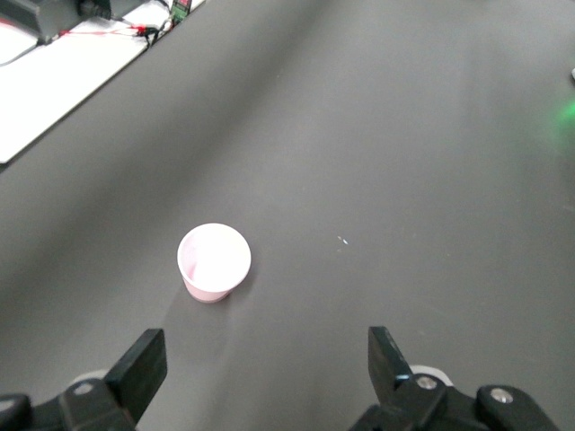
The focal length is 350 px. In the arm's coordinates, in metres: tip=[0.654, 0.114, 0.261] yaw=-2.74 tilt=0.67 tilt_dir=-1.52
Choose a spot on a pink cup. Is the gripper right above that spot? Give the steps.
Pink cup: pixel (202, 251)
Going straight down, the gripper lands at: (220, 394)
Offset right in the image ~ -0.037 m
Offset up in the image ~ 0.150 m
Image right, in the arm's axes = (cos(yaw), sin(yaw)) = (cos(-2.74), sin(-2.74)) = (-0.920, -0.391)
Image up, in the arm's axes = (-sin(yaw), cos(yaw)) = (0.391, -0.920)
Move = offset right * image right + offset up * image up = -0.037 * (-0.920, -0.391) + 0.150 * (0.391, -0.920) = (0.093, -0.124) m
Goal = tip + move = (0.654, 0.114) + (0.093, -0.124) = (0.747, -0.010) m
Distance to move = sqrt(0.093**2 + (-0.124)**2) = 0.155 m
Lined up (within 0.02 m)? 0.155 >= 0.02, so no
